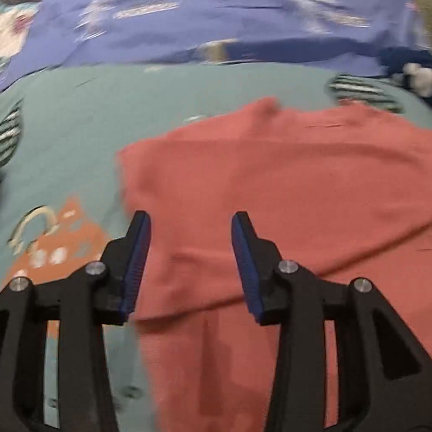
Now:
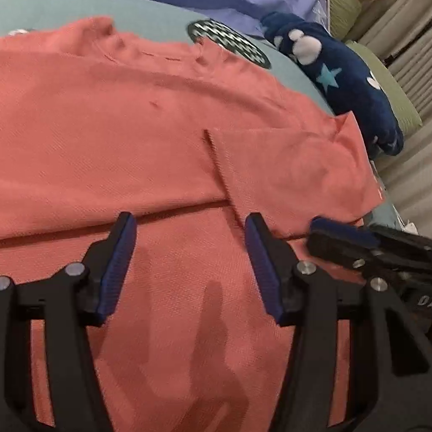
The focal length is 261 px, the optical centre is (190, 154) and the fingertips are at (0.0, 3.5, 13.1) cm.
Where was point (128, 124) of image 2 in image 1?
[318, 193]
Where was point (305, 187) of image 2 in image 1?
out of view
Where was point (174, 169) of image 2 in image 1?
[356, 225]
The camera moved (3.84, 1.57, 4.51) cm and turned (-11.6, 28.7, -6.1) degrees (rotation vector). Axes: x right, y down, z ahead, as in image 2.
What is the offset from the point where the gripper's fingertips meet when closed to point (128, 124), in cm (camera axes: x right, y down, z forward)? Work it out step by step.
Same point in image 1: (318, 193)
Lens distortion: too large to triangulate
Depth by eye ≈ 17.0 cm
Right of the camera = (x - centre x) * depth / focal length = (128 - 190) * 17.0 / 261 = -4.0 cm
Down from the camera = (y - centre y) * depth / focal length = (124 - 154) * 17.0 / 261 = -2.0 cm
Offset = (right, down, depth) - fingertips = (-4.0, -2.0, 17.0) - (0.0, 3.5, 13.1) = (-4.0, -5.5, 3.9) cm
Would closing now pinch that exact spot? no
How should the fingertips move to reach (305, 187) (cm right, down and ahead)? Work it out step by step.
Same point in image 1: out of view, so can't triangulate
Depth by eye ≈ 22.7 cm
Right of the camera ≈ 10.9 cm
Down from the camera ≈ 3.2 cm
Offset = (right, down, depth) - fingertips = (10.9, 3.2, 22.7) - (0.0, 3.5, 13.1) = (10.9, -0.3, 9.6) cm
Would closing now pinch that exact spot? no
